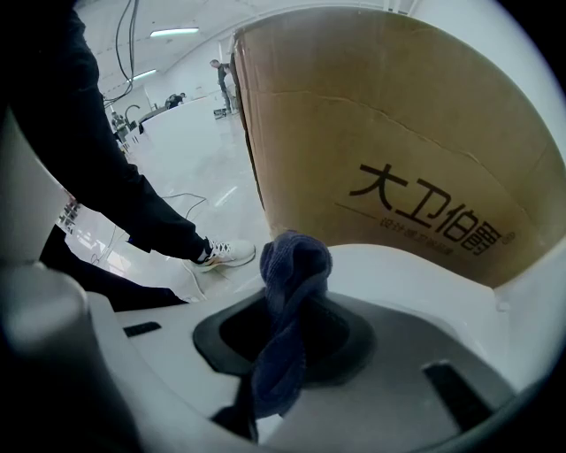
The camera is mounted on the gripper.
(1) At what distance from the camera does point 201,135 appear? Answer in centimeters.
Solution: 114.5 centimeters
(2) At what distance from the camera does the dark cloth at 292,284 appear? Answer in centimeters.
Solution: 9.6 centimeters
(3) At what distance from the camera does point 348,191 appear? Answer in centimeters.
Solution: 22.8 centimeters
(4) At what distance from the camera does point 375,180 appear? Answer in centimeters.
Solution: 18.7 centimeters
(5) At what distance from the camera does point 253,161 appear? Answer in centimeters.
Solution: 29.8 centimeters
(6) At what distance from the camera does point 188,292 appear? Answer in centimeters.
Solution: 46.6 centimeters
